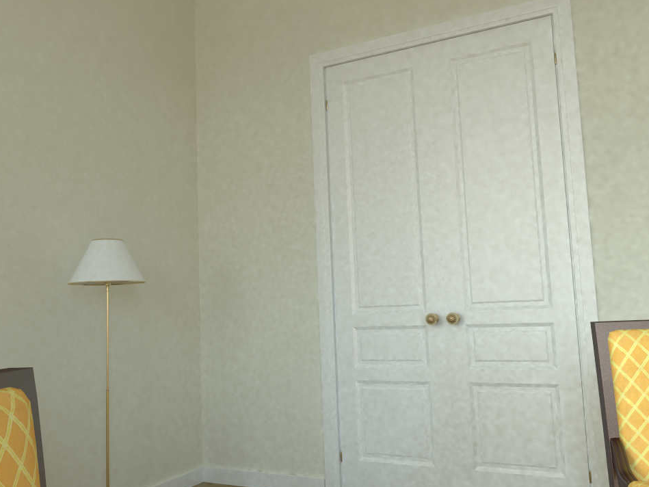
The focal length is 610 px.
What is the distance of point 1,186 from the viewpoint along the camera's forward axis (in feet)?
9.90

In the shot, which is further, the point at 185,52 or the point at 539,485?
the point at 185,52

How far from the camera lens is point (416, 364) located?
358 centimetres

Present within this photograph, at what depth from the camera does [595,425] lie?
3091 mm

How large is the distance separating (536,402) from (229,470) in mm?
2062

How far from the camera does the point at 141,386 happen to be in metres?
3.75

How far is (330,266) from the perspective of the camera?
385 cm

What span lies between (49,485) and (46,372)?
1.87 feet

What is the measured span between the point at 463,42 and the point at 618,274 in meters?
1.59

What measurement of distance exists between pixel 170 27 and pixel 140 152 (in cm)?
101

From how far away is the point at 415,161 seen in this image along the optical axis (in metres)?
3.67

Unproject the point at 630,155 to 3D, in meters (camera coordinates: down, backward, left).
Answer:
(-0.46, -3.12, -1.58)

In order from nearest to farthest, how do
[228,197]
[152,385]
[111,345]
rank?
[111,345] < [152,385] < [228,197]

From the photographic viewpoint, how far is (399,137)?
147 inches

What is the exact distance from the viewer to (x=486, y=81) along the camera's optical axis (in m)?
3.50

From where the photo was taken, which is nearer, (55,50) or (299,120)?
(55,50)

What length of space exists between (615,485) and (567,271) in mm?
1713

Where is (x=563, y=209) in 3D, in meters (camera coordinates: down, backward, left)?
(-0.18, -3.26, -1.29)

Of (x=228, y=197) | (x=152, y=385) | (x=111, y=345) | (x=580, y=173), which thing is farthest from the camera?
(x=228, y=197)

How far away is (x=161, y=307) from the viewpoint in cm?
396

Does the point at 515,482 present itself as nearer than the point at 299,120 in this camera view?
Yes

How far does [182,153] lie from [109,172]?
27.9 inches

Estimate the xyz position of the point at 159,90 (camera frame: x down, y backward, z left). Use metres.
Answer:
(-1.03, -4.11, 1.12)
